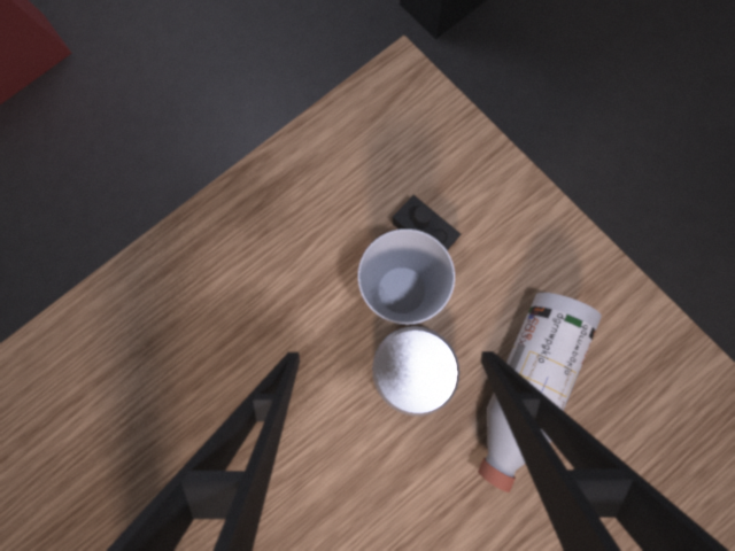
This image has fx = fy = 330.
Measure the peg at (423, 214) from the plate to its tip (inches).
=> 0.9
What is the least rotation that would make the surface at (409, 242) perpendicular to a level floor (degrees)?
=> 5
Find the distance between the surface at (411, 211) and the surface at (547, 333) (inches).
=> 7.0
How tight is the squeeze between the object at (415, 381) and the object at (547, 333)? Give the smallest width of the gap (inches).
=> 1.4
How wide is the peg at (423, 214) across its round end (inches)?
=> 0.7
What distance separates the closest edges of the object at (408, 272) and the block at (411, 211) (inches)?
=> 0.7
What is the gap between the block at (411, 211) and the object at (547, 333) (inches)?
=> 3.8
